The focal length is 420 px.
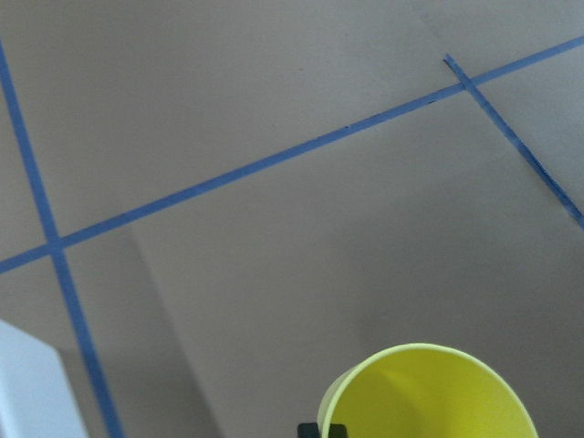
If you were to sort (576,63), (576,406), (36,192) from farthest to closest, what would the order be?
(576,63)
(36,192)
(576,406)

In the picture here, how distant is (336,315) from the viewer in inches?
12.96

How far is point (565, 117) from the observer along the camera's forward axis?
0.41m

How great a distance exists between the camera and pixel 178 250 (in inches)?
13.46

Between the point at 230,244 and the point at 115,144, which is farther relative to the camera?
the point at 115,144

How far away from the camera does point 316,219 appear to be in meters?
0.36

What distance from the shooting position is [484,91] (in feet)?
1.37

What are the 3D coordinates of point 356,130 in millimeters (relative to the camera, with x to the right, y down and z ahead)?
(59, -85, 395)

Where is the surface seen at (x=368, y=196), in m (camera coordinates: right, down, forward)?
(0.066, -0.022, 0.371)

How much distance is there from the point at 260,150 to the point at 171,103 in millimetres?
97

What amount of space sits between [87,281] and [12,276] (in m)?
0.06

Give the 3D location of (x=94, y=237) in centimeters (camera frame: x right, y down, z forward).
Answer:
(-16.0, 1.3, 34.3)

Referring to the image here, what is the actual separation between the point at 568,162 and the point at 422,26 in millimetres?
201

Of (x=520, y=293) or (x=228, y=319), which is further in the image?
(x=520, y=293)

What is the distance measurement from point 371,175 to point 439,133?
8.1 cm

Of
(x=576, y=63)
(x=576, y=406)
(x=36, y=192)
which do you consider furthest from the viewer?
(x=576, y=63)

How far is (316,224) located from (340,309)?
7.3 centimetres

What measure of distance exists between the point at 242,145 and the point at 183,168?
0.06m

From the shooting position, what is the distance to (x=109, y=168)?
36.6 cm

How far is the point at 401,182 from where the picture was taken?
1.239 feet

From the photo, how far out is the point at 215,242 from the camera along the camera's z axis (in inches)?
13.63

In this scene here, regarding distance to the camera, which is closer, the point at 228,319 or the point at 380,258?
the point at 228,319

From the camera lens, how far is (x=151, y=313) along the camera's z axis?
0.32m
